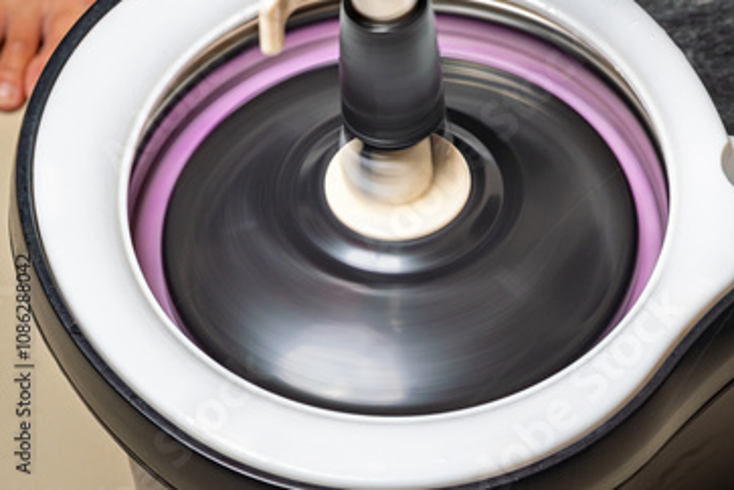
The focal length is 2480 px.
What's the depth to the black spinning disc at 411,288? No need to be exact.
83 centimeters
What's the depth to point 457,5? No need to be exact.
89 centimeters
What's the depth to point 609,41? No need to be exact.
86 centimeters
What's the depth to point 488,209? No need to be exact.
85 centimeters
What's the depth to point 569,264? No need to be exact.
84 centimeters
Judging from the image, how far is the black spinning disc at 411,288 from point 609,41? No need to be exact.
11 centimeters
